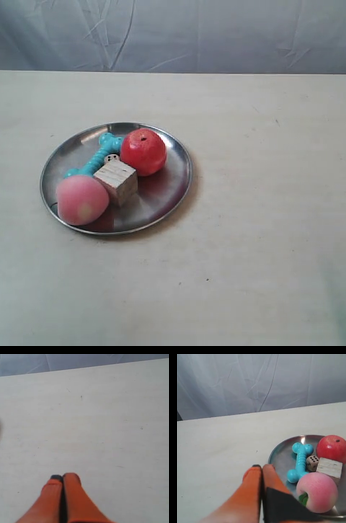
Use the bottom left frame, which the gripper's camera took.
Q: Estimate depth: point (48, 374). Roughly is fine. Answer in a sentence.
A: From the look of it, point (48, 374) is 67 centimetres from the camera.
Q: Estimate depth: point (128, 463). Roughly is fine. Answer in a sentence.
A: From the look of it, point (128, 463) is 35 centimetres from the camera.
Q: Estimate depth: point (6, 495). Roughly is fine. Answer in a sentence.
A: From the look of it, point (6, 495) is 32 centimetres from the camera.
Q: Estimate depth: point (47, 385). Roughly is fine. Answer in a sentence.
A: From the look of it, point (47, 385) is 61 centimetres from the camera.
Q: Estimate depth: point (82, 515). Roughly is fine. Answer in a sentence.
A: From the look of it, point (82, 515) is 8 centimetres from the camera.
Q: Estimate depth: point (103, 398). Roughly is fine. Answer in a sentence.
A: From the look of it, point (103, 398) is 51 centimetres from the camera.
